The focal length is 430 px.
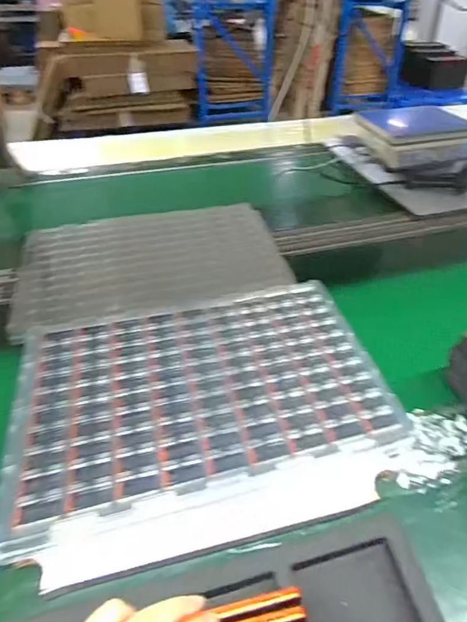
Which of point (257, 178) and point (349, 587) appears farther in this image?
point (257, 178)

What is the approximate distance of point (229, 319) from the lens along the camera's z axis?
2.124 feet

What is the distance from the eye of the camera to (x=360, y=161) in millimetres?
1198

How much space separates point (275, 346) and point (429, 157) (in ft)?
3.01

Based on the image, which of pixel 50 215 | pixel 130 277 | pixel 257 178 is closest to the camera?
pixel 130 277

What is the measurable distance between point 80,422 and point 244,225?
1.563 ft

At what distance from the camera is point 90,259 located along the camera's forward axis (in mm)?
783

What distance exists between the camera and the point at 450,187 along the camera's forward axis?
1035 mm

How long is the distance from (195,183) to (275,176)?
0.29 m

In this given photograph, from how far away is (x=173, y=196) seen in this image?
1427 millimetres

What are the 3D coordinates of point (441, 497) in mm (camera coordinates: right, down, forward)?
(240, 213, 498)

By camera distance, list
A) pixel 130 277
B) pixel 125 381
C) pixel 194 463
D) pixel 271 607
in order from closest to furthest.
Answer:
pixel 271 607 → pixel 194 463 → pixel 125 381 → pixel 130 277

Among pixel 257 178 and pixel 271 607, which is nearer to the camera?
pixel 271 607

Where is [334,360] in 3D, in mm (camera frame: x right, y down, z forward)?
(139, 67, 588)

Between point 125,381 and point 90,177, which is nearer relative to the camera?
point 125,381

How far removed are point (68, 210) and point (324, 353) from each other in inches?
37.85

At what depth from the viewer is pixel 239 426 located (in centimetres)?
51.7

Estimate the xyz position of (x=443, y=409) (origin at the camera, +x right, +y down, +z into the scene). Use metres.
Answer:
(0.288, 0.134, 0.581)

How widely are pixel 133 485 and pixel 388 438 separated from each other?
0.936ft

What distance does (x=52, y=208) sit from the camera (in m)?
1.23

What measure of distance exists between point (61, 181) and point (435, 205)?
1021 mm

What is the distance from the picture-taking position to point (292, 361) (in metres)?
0.59

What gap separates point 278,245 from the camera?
0.89m
